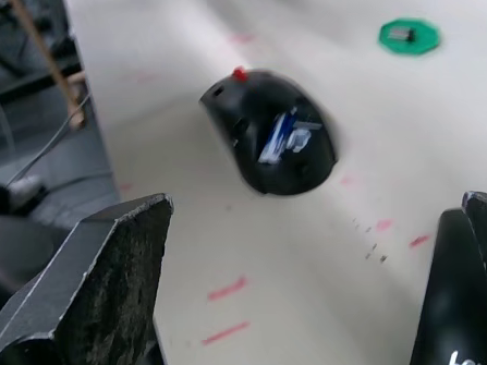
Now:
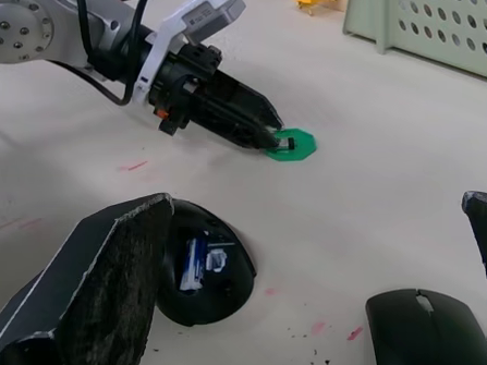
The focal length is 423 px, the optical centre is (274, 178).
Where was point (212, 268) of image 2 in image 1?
[293, 146]
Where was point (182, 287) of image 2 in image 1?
[261, 157]
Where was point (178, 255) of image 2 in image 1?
[262, 128]
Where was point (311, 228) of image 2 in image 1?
[407, 127]
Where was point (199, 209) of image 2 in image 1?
[295, 87]
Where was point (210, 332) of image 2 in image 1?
[280, 205]
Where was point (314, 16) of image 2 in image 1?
out of view
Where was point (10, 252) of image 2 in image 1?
[127, 100]
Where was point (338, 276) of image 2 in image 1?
[421, 181]
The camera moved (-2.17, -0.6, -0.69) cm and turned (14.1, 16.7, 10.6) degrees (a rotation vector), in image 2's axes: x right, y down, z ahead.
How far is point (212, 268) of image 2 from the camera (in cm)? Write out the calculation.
Same point in image 1: (293, 146)
Lens distortion: small
Corrected for the turn = (293, 146) rotated by (-14.1, -16.7, -10.6) degrees = (171, 260)
Disparity in x = 171 - 212 = -41 px
Pixels from centre = 171 - 274 = -103 px
Depth = (focal length * move right - pixels from centre * move ahead) / disparity = (423 * (-2.17) - (-103) * (-0.69)) / (-41) = (-917.91 - 71.07) / (-41) = -988.98 / (-41) = 24.1 cm
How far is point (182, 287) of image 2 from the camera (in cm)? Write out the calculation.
Same point in image 1: (261, 157)
Lens distortion: small
Corrected for the turn = (261, 157) rotated by (-14.1, -16.7, -10.6) degrees = (137, 279)
Disparity in x = 137 - 182 = -45 px
Pixels from centre = 137 - 274 = -137 px
Depth = (focal length * move right - pixels from centre * move ahead) / disparity = (423 * (-2.17) - (-137) * (-0.69)) / (-45) = (-917.91 - 94.53) / (-45) = -1012.44 / (-45) = 22.5 cm
